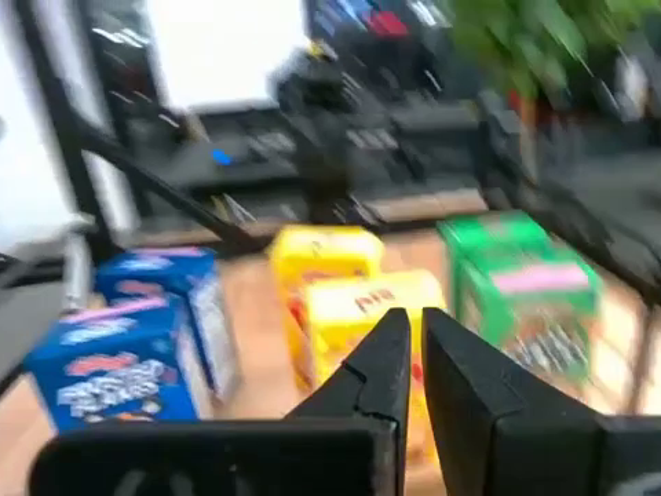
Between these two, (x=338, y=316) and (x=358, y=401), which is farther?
(x=338, y=316)

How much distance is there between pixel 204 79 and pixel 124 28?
0.652 meters

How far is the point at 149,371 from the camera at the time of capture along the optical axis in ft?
0.851

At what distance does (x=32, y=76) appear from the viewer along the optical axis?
25.59 inches

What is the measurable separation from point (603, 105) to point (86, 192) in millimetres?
2552

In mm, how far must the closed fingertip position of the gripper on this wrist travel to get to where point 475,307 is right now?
172

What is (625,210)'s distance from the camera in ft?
9.882

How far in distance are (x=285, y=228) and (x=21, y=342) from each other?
0.416 metres

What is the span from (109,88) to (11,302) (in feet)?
10.924

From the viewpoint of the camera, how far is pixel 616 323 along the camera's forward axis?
0.470 m

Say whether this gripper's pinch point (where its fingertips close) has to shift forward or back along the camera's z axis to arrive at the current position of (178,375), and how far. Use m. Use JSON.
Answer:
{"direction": "forward", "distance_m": 0.156}

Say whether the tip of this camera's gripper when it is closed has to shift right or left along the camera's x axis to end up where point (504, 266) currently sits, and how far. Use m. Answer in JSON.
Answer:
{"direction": "right", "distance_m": 0.085}

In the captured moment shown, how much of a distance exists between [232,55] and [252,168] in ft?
8.427

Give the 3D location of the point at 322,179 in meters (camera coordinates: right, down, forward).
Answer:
(-0.010, -0.112, 0.744)

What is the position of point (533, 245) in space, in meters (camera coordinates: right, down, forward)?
(0.148, -0.002, 0.312)

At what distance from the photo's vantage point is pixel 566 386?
27.1 cm

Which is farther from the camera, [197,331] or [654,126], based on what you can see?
[654,126]

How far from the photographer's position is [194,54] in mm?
3319

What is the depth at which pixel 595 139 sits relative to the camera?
13.236ft

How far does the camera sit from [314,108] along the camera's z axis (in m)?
0.550

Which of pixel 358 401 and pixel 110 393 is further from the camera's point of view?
pixel 110 393

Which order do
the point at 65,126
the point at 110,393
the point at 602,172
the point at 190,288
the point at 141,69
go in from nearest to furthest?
the point at 110,393 < the point at 190,288 < the point at 65,126 < the point at 141,69 < the point at 602,172

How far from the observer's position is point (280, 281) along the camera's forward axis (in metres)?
0.319

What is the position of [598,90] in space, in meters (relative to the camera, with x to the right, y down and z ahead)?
(1.455, -0.859, 2.281)

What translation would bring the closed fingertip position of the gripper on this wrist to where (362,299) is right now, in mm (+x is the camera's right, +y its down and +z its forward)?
(-3, 10, 141)

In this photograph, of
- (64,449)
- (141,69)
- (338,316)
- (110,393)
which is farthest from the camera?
(141,69)

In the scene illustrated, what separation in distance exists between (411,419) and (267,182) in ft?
2.902
